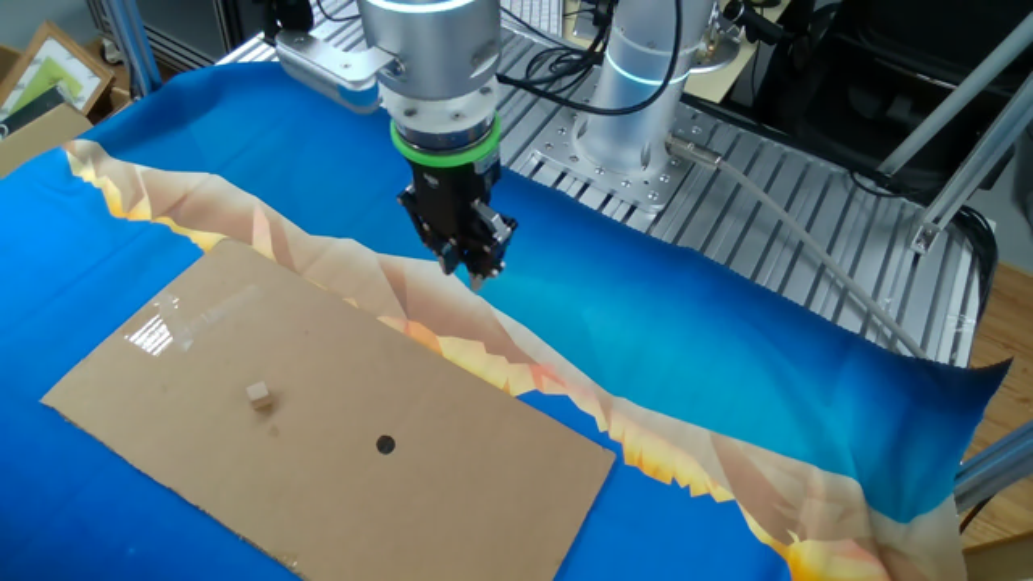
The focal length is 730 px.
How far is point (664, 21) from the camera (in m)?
0.944
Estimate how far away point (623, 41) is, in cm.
99.5
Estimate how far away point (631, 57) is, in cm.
99.9
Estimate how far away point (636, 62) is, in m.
0.999
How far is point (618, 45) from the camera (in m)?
1.008
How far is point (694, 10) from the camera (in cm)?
93.4
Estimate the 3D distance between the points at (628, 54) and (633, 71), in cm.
2.6
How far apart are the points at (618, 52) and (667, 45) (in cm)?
7.2
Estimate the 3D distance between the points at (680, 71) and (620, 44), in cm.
9.2
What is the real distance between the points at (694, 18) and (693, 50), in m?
0.059
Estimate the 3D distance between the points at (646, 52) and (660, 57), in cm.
2.1
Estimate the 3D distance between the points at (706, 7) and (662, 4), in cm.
5.9
